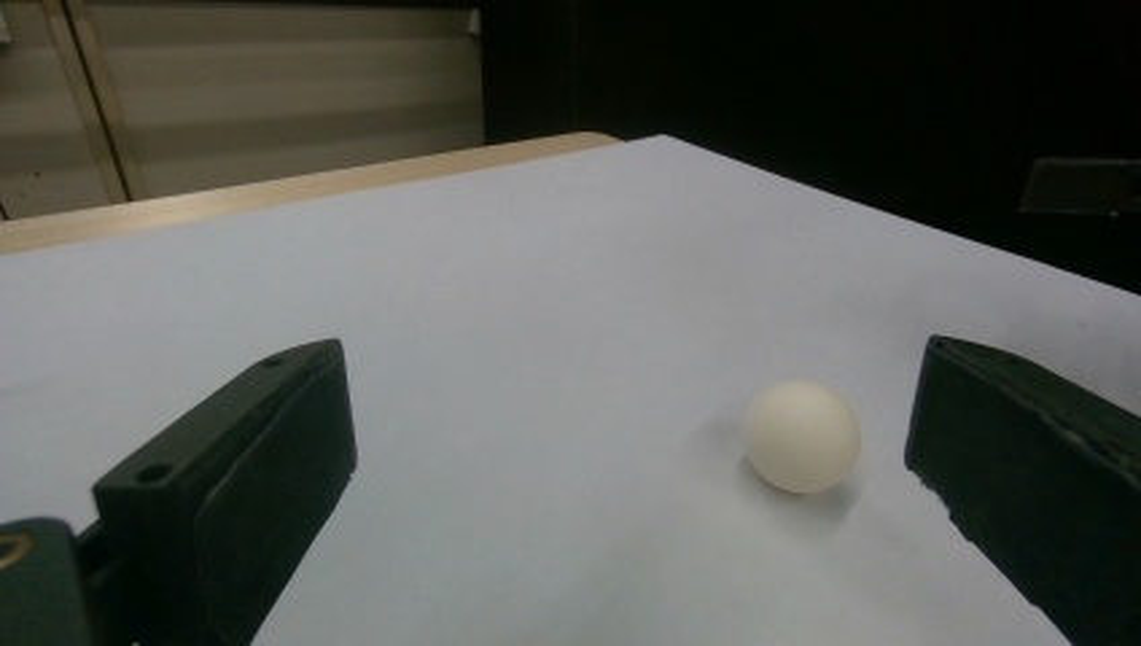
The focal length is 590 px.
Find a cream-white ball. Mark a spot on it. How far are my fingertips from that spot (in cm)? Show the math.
Where the fingertips would meet: at (620, 362), depth ≈ 11.4 cm
Cream-white ball: at (803, 426), depth ≈ 19.5 cm
Ahead = object depth − fingertip depth = 19.5 − 11.4 = 8.1 cm
Right of the fingertips ≈ 6.8 cm
Down from the fingertips ≈ 2.7 cm
Distance = √(ahead² + right² + down²) = √(8.1² + 6.8² + 2.7²) = 10.9 cm
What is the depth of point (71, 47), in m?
1.101
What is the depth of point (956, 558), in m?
0.198
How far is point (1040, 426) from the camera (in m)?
0.064
